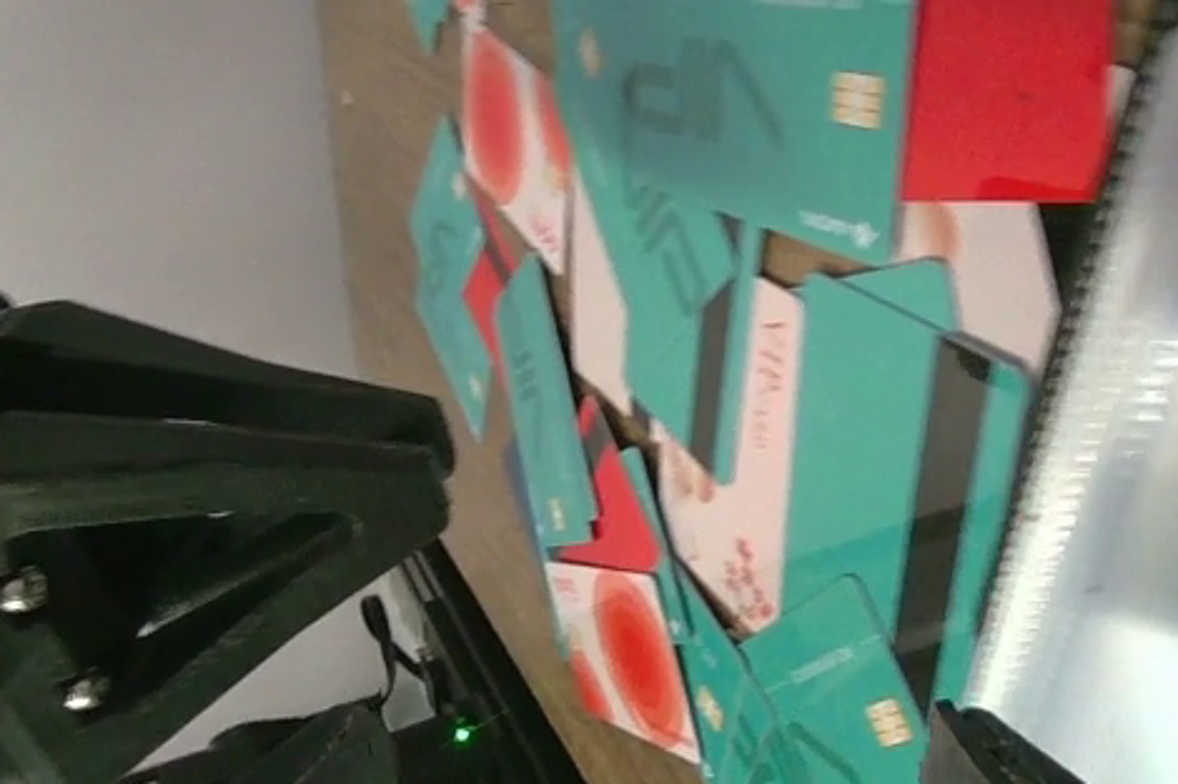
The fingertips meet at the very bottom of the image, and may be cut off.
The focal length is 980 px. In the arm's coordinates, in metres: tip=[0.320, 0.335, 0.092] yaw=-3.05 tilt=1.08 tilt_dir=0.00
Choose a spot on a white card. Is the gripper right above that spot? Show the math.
White card: pixel (725, 524)
Going straight down, the gripper lands at: (1163, 581)
Offset right in the picture ≈ -0.109 m
Offset up in the picture ≈ -0.040 m, after correcting for the viewing angle (in raw pixels, the point is above the landing spot)
Picture right, in the arm's axes = (cos(yaw), sin(yaw)) = (cos(-3.05), sin(-3.05)) = (-0.996, -0.091)
Picture up, in the arm's axes = (-sin(yaw), cos(yaw)) = (0.091, -0.996)
Move = offset right · picture right + offset up · picture up = -0.109 · (-0.996, -0.091) + (-0.040) · (0.091, -0.996) = (0.105, 0.050) m
Goal = tip + move = (0.320, 0.335) + (0.105, 0.050) = (0.425, 0.385) m
Distance to move = √(0.105² + 0.050²) = 0.116 m
Lined up (within 0.02 m)? 0.116 ≥ 0.02, so no
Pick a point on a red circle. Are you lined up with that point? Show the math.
Red circle: pixel (640, 660)
Going straight down, the gripper lands at: (1163, 581)
Offset right in the picture ≈ -0.149 m
Offset up in the picture ≈ -0.103 m
Picture right, in the arm's axes = (cos(yaw), sin(yaw)) = (cos(-3.05), sin(-3.05)) = (-0.996, -0.091)
Picture up, in the arm's axes = (-sin(yaw), cos(yaw)) = (0.091, -0.996)
Move = offset right · picture right + offset up · picture up = -0.149 · (-0.996, -0.091) + (-0.103) · (0.091, -0.996) = (0.139, 0.116) m
Goal = tip + move = (0.320, 0.335) + (0.139, 0.116) = (0.459, 0.451) m
Distance to move = √(0.139² + 0.116²) = 0.181 m
Lined up (within 0.02 m)? 0.181 ≥ 0.02, so no
